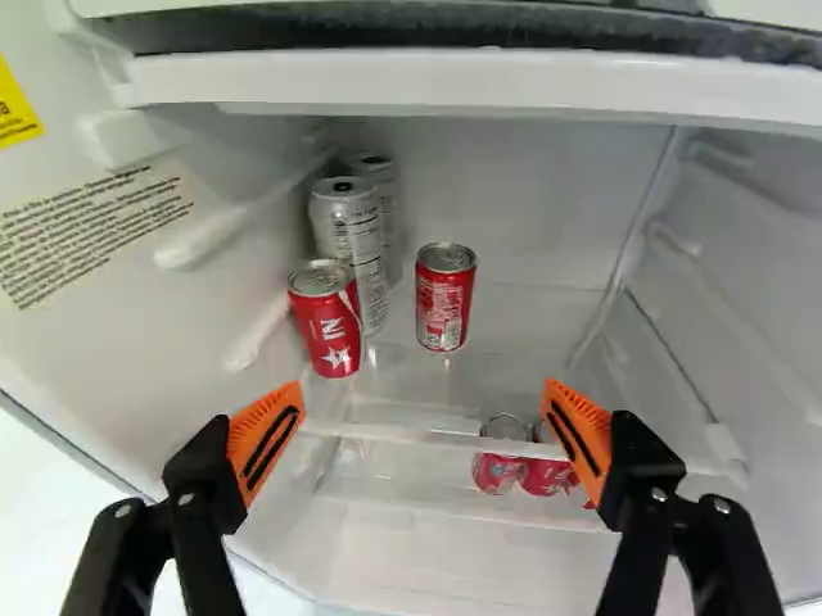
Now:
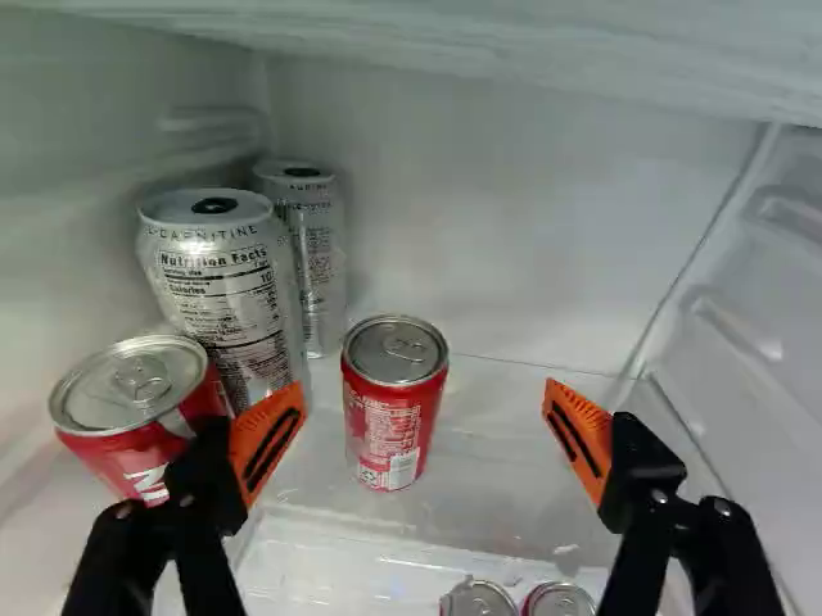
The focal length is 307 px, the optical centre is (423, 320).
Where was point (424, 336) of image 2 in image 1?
[460, 252]
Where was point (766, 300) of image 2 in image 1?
[691, 217]
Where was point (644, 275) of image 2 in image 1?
[613, 210]
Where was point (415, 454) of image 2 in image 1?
[459, 324]
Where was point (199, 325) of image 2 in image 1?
[344, 252]
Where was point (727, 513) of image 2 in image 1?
on the gripper
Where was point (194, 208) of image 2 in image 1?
[335, 188]
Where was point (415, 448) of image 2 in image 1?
[459, 318]
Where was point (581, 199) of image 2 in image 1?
[561, 159]
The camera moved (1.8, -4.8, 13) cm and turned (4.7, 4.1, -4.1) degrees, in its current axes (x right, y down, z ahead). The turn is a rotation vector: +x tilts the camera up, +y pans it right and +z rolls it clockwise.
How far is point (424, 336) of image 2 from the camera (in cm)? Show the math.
Same point in image 1: (460, 252)
Lens distortion: small
Corrected for the turn = (460, 252) rotated by (-4.7, -4.1, 4.1) degrees = (441, 280)
Parallax in y = 280 − 336 = -56 px
Pixels from centre = 280 − 320 = -40 px
Depth = (focal length × move down − pixels from centre × move ahead) ÷ parallax = (307 × (-4.8) − (-40) × 13) ÷ (-56) = (-1473.6 − (-520)) ÷ (-56) = -953.6 ÷ (-56) = 17.0 cm
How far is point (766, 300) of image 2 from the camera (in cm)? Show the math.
Same point in image 1: (691, 217)
Lens distortion: too large to triangulate
Depth ≈ 21.4 cm
